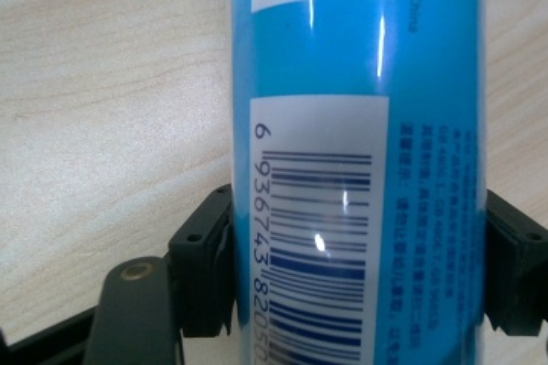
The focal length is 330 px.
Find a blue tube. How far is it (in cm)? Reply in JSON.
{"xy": [360, 190], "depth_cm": 5.7}
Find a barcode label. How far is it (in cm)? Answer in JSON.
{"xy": [317, 152], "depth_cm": 5.7}
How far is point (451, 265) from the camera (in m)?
0.06
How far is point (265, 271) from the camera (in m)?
0.06
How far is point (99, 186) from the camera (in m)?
0.10
